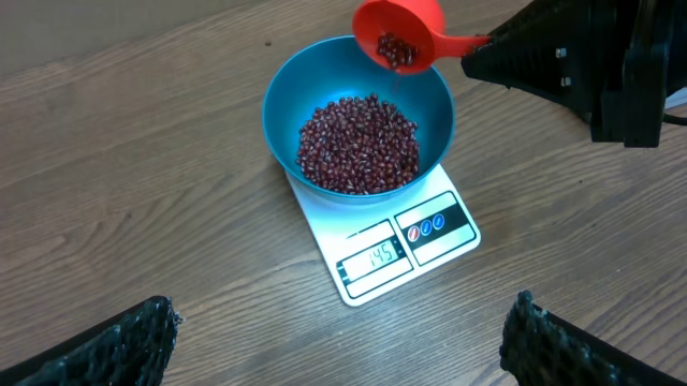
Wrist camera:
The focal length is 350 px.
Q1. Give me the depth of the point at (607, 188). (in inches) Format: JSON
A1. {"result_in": 15.2}

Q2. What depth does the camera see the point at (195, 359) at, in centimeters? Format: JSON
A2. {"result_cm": 32.1}

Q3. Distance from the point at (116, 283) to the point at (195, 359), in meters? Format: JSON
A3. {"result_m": 0.115}

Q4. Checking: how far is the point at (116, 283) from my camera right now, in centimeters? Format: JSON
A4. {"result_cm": 34.8}

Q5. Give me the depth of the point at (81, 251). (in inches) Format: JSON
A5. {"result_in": 14.2}

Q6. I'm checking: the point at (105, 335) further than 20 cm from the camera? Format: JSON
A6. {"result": false}

